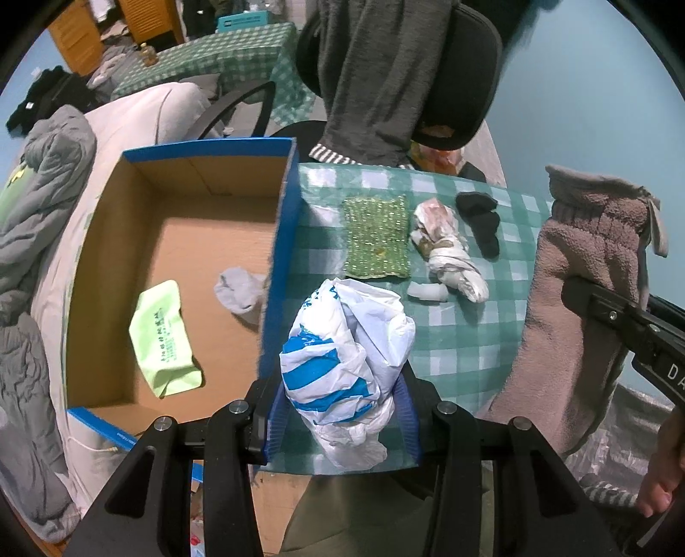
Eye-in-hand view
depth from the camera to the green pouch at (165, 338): 26.4 centimetres
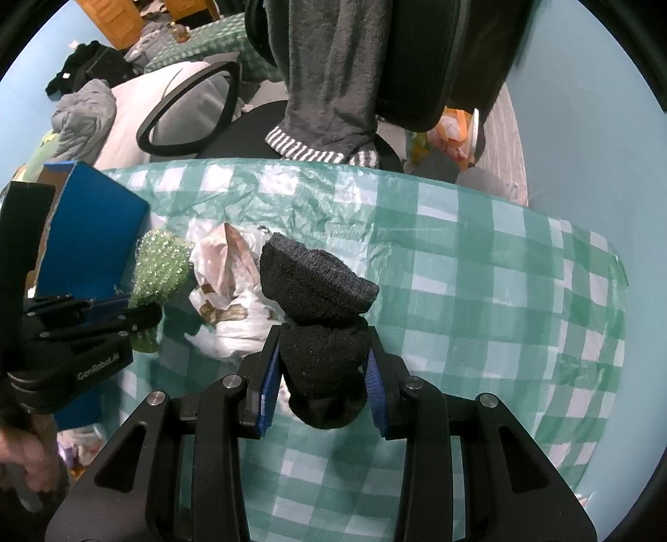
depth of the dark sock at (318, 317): 9.3 centimetres
